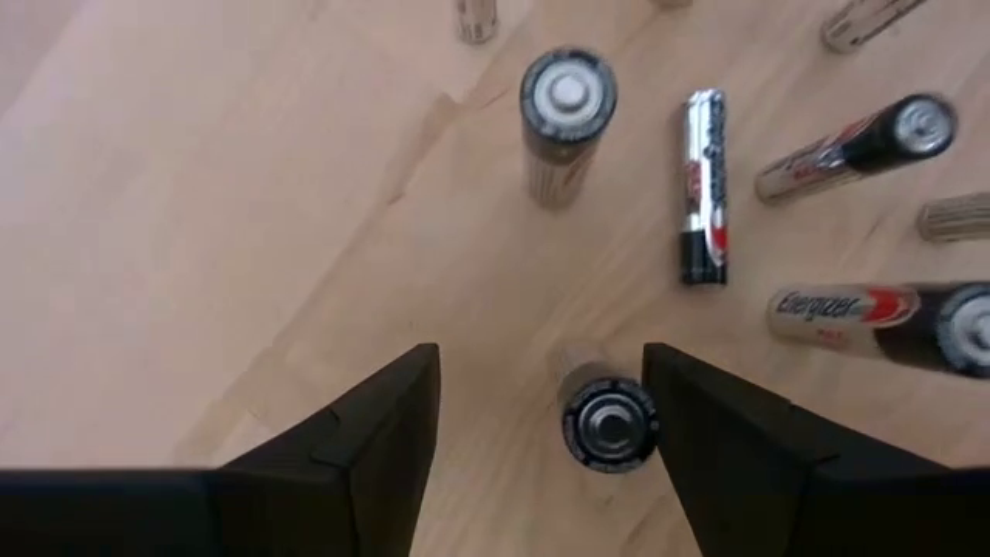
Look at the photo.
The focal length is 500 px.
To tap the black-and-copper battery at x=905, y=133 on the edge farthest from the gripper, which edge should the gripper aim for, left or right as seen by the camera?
right
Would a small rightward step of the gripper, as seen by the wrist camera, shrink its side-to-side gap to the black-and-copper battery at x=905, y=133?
yes
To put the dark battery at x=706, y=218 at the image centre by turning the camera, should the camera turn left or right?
right
